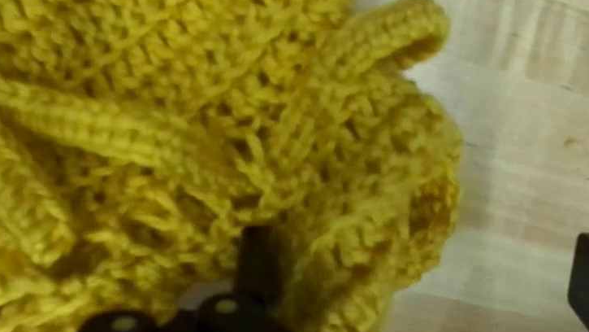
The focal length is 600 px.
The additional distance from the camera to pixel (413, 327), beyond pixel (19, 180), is 5.4 cm.
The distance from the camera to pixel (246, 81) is 16.5 cm.
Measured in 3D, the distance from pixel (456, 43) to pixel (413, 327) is 9.7 cm.
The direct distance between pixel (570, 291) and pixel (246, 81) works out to 10.5 cm.
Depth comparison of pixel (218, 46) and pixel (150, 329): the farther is pixel (218, 46).
